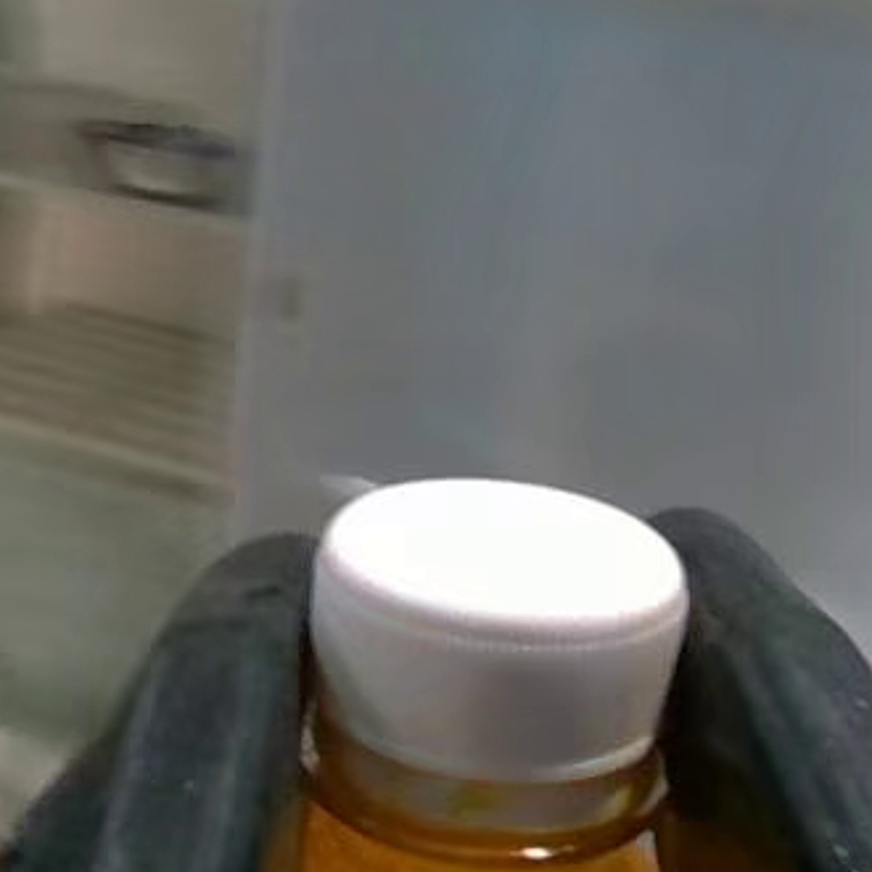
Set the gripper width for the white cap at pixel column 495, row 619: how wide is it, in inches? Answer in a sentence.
For the white cap at pixel column 495, row 619, the width is 1.0 inches.
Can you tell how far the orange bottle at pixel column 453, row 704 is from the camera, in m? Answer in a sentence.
The orange bottle at pixel column 453, row 704 appears at a camera distance of 0.072 meters.
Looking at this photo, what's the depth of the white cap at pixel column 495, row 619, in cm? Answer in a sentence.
From the lens, the white cap at pixel column 495, row 619 is about 7.0 centimeters away.
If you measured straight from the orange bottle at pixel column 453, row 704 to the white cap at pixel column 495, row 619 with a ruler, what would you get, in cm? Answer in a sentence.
From the orange bottle at pixel column 453, row 704 to the white cap at pixel column 495, row 619 it is 0.7 centimeters.
